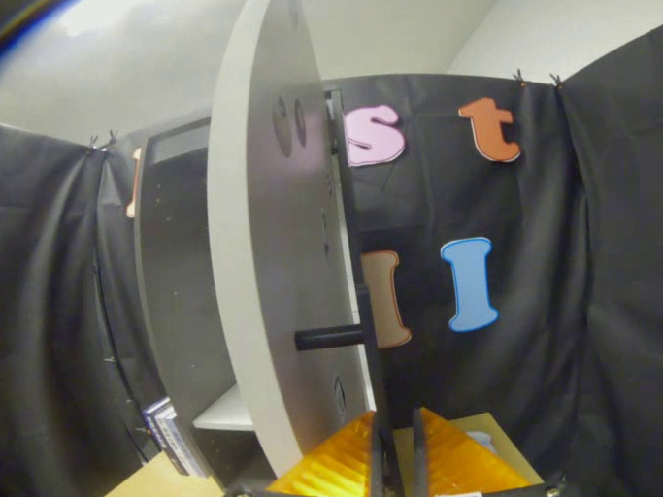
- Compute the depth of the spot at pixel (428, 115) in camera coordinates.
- Roughly 42.8 centimeters from the viewpoint.
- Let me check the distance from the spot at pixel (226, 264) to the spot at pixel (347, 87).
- It comes to 45.9 centimeters.
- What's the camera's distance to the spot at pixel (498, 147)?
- About 41.1 centimeters from the camera.
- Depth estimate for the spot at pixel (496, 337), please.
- About 39.7 centimeters from the camera.
